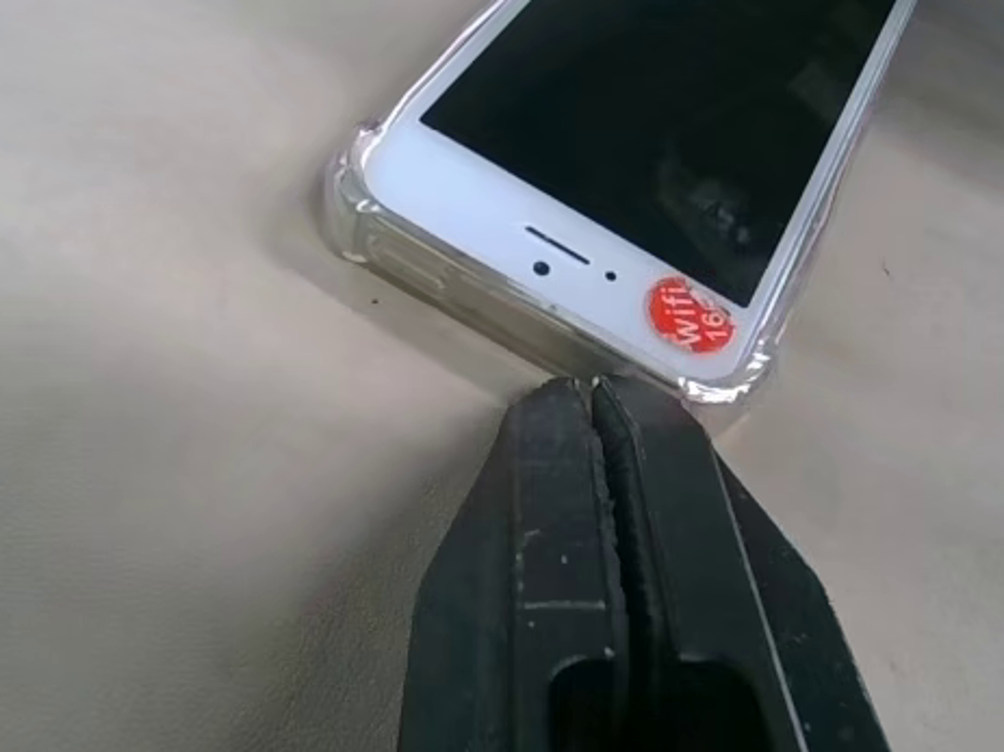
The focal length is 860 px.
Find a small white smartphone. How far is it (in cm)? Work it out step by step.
Position in the image: (606, 176)
Edge pixels: (481, 19), (829, 204)
Size in pixels = √((829 - 481)² + (204 - 19)²) = 394 px
Real size ≈ 5.6 cm
Depth = focal length · real size / size in pixels = 860 · 5.6 / 394 = 12.2 cm
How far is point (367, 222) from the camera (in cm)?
10.3
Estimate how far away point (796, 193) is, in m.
0.121
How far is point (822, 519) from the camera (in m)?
0.109
